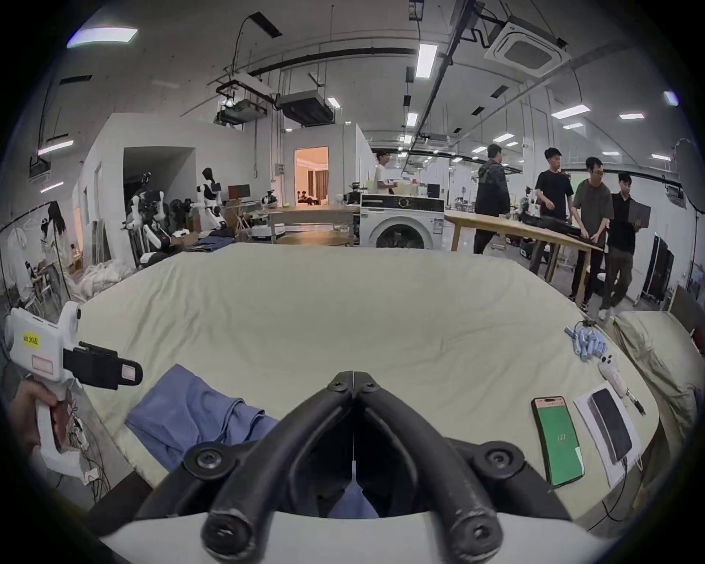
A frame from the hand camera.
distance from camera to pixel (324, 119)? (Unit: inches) 186 inches
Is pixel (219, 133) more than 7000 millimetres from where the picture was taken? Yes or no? No
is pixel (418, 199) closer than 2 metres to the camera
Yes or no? Yes
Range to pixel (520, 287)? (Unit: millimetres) 619 millimetres
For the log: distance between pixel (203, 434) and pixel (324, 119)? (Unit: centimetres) 668 centimetres
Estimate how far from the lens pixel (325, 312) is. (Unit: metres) 0.48 metres
